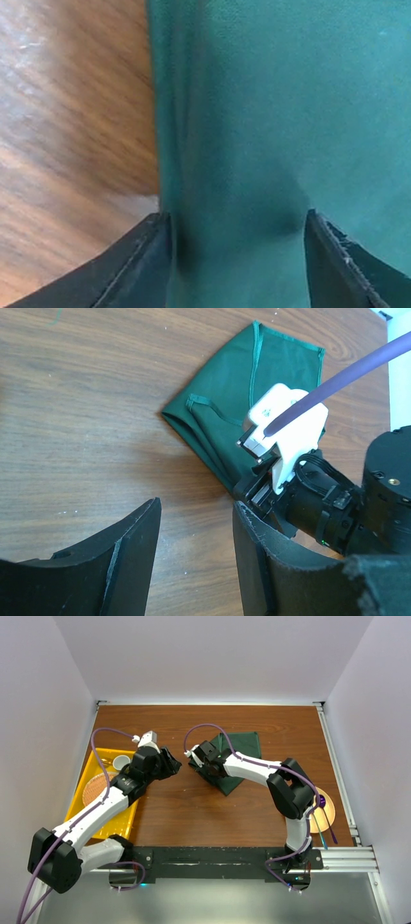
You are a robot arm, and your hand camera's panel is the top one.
The distance from the napkin at <366, 70> to the spot at <360, 258> is 6.7 cm.
The estimated depth of the spot at <24, 255> from the camera is 16.5 cm.
The distance between the lens and the napkin at <366, 70> is 15.2 cm.
Comparing how far the spot at <60, 31> and the spot at <360, 258> are from the camera, the nearer is the spot at <360, 258>.
Judging by eye, the spot at <220, 129> is 14.9 cm from the camera.
The distance from the camera to the spot at <99, 95> comes out to 14.6 cm.
